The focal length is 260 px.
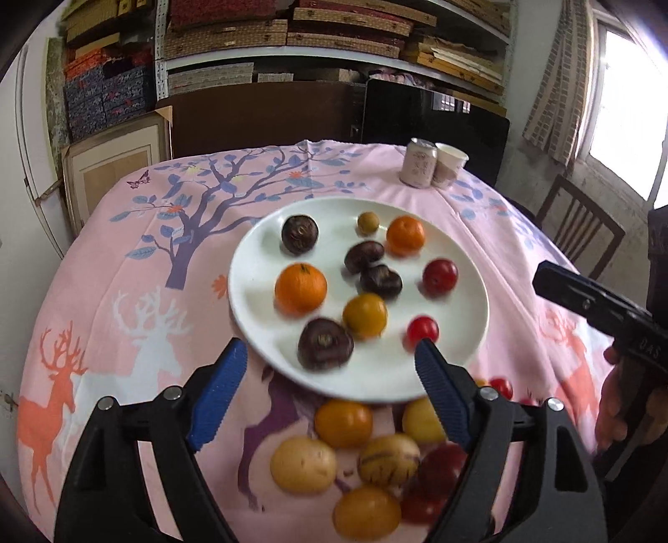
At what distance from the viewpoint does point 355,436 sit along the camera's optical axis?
0.143 metres

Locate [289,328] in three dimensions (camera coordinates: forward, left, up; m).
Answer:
(0.217, 0.035, -0.046)

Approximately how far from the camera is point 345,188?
42.8cm

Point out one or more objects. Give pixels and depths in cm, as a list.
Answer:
- pink printed tablecloth [125, 292]: 21.9 cm
- pale drink can [418, 162]: 43.4 cm
- round white plate [456, 326]: 22.5 cm
- paper cup [449, 165]: 43.9 cm

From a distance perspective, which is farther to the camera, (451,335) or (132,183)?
(132,183)

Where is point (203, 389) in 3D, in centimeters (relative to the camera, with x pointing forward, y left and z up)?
(7.2, 4.3, -3.8)

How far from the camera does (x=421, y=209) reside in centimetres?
40.8

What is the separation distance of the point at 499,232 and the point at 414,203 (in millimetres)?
165

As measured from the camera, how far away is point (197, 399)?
68mm

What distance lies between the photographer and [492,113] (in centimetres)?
104.1

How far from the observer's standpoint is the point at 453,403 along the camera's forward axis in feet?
0.230

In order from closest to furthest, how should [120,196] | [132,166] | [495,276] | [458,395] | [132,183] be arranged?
[458,395] → [495,276] → [120,196] → [132,183] → [132,166]

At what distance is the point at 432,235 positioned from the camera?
0.992 feet

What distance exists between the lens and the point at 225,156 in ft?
1.618

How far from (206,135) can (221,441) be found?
45.41 inches

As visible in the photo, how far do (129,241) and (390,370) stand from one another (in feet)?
1.196

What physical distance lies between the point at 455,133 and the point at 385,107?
439 millimetres

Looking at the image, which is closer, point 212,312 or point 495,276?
point 212,312
